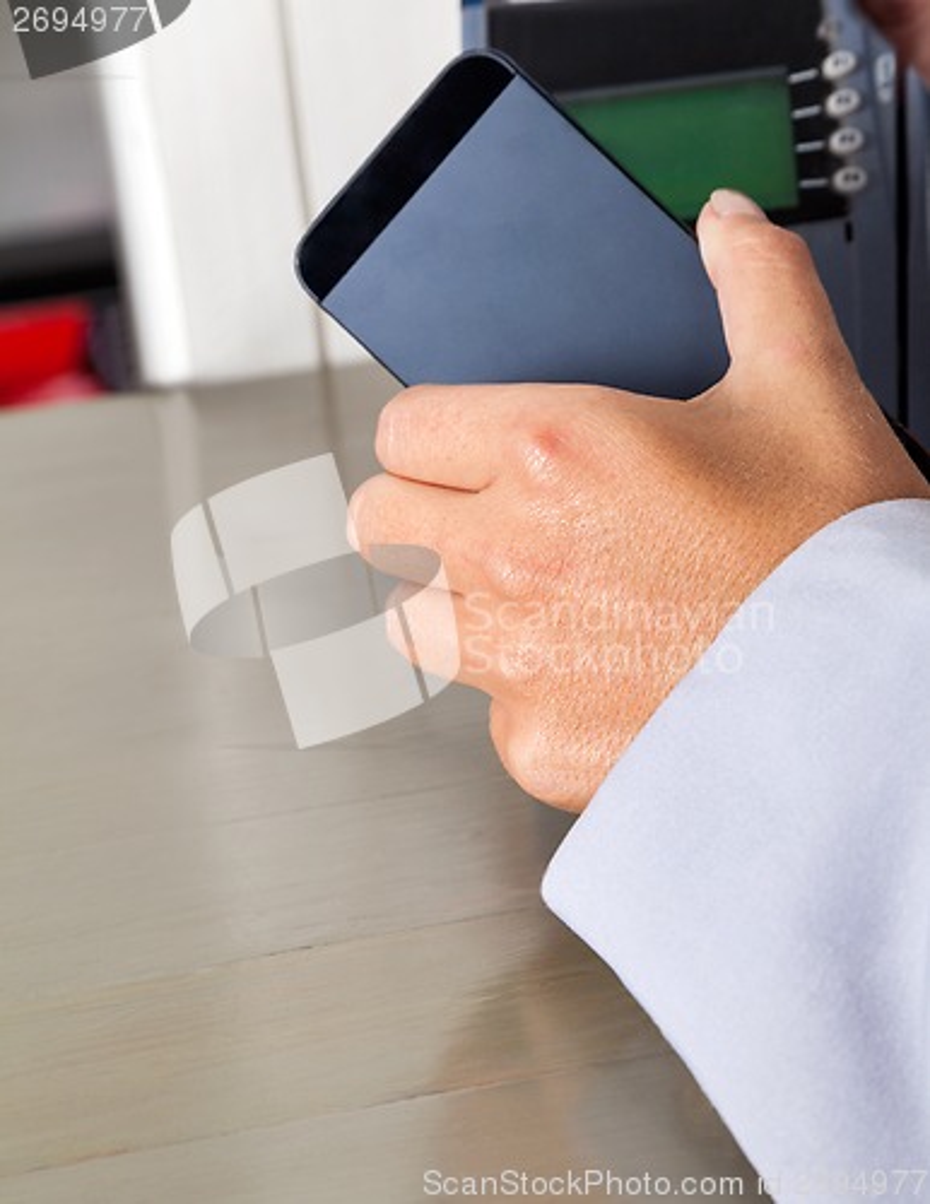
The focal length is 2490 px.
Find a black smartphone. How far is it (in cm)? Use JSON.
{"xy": [509, 249], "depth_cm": 54.1}
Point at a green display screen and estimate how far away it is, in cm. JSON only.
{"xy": [699, 140], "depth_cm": 74.3}
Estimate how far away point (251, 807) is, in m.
0.54
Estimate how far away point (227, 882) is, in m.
0.51
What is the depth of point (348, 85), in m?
0.93
